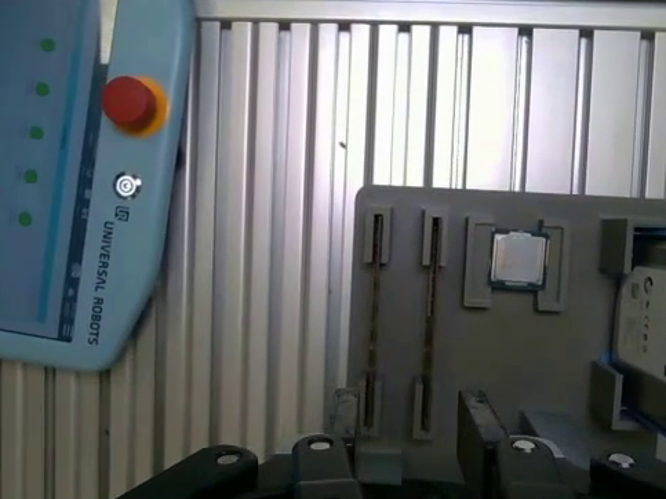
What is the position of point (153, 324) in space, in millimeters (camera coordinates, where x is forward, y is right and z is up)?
(380, -122, -51)

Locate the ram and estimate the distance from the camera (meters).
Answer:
(429, 319), 0.348 meters

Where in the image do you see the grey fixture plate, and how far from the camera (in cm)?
(548, 360), 34.4 cm

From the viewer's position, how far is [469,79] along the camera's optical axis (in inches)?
13.80

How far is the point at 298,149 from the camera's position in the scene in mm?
364

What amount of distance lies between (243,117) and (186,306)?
133 millimetres

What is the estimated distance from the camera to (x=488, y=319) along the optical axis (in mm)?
346

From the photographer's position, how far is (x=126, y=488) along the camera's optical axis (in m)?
0.388

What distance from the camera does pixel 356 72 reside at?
0.358 meters

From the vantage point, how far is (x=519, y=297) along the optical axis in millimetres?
343

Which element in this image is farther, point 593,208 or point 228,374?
point 228,374

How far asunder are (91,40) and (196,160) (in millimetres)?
93

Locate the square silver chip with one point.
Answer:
(519, 258)

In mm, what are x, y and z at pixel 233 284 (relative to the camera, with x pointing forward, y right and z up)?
(373, -66, -24)

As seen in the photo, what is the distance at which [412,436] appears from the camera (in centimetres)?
34.1

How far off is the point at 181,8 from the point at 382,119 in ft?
0.458

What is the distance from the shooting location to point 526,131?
13.67 inches

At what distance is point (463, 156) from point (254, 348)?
19.0 centimetres

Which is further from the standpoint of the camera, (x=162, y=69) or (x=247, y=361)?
(x=247, y=361)
